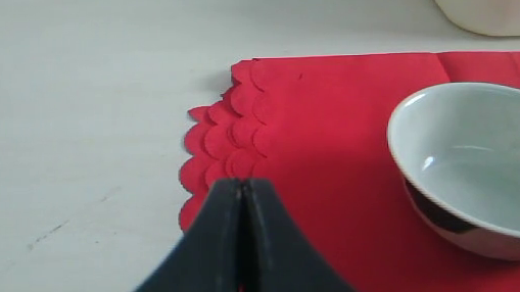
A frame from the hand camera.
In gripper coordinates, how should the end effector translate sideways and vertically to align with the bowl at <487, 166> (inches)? It's 6.2 inches right and 3.7 inches down in the gripper's frame.
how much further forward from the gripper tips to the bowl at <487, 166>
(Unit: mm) About 185 millimeters along the axis.
